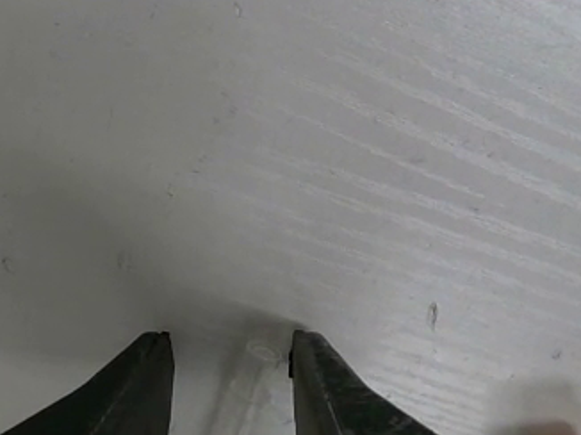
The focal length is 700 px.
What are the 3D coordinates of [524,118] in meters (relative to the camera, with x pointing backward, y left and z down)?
(-0.136, -0.045, -0.019)

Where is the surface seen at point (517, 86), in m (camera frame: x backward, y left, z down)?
(-0.135, -0.042, -0.024)

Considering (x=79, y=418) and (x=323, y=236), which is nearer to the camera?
(x=79, y=418)

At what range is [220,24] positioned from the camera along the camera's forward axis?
0.129m

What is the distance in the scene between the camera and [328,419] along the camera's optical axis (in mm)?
92

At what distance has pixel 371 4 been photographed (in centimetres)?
12.9

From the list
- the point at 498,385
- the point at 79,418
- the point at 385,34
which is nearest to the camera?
the point at 79,418

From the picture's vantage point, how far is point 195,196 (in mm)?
138

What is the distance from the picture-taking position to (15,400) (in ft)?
0.487

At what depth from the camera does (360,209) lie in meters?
0.140

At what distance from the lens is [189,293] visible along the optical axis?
0.470ft

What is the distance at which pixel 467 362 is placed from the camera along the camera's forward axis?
0.495 ft

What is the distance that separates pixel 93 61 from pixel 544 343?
0.109 m

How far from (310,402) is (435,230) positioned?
51 millimetres

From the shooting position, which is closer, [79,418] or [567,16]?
[79,418]

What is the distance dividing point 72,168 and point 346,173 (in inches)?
2.10

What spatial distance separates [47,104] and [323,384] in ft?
0.242

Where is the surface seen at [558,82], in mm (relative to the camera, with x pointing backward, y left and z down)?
(-135, -50, -25)

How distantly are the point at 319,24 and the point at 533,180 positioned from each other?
0.052 metres

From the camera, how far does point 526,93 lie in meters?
0.135

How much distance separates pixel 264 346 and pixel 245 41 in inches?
2.45

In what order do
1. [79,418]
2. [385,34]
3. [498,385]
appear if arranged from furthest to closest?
1. [498,385]
2. [385,34]
3. [79,418]
